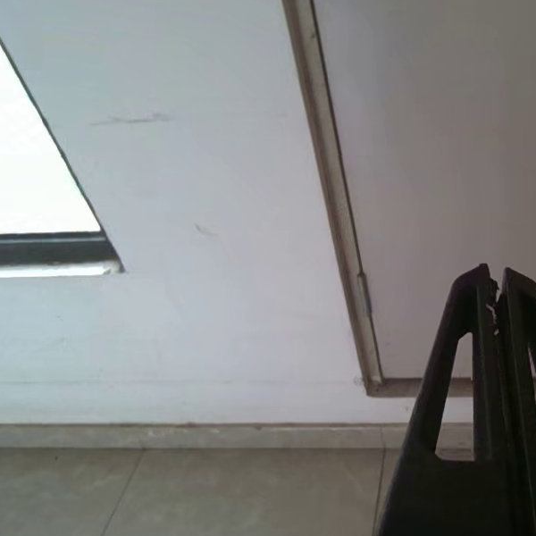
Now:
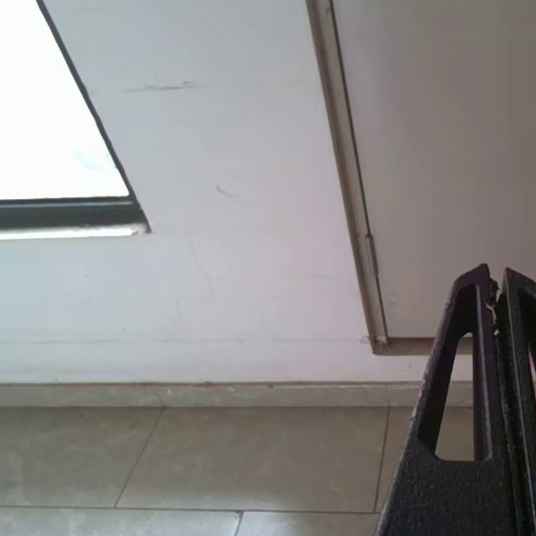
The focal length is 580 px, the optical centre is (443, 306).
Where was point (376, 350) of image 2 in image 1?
[370, 391]
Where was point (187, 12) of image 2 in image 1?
[155, 39]
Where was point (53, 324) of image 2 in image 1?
[23, 365]
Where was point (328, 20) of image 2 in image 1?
[313, 47]
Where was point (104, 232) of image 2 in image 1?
[74, 271]
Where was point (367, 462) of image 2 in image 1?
[361, 512]
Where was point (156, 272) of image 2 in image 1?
[132, 313]
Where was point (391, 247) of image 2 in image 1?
[386, 287]
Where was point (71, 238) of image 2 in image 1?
[37, 277]
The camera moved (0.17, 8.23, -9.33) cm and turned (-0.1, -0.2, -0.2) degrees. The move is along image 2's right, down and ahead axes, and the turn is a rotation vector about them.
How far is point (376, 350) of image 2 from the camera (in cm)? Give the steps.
In image 1: (370, 391)
Lens distortion: small
Corrected for the turn = (370, 391) rotated by (0.1, 0.2, 0.2) degrees = (372, 390)
Parallax in y = 390 - 350 = 40 px
Pixels from centre = 390 - 306 = 84 px
Depth = (focal length · move down - pixels from centre · move ahead) / parallax = (580 · 8.23 - 84 · (-9.33)) / 40 = (4773.4 - (-783.72)) / 40 = 5557.12 / 40 = 138.9 cm
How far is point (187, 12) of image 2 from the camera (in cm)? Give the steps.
In image 1: (155, 39)
Lens distortion: small
Corrected for the turn = (155, 39) rotated by (0.1, 0.2, 0.2) degrees = (158, 37)
Parallax in x = 158 - 187 = -29 px
Pixels from centre = 158 - 443 = -285 px
Depth = (focal length · move right - pixels from centre · move ahead) / parallax = (580 · 0.17 - (-285) · (-9.33)) / (-29) = (98.6 - 2659.05) / (-29) = -2560.45 / (-29) = 88.3 cm
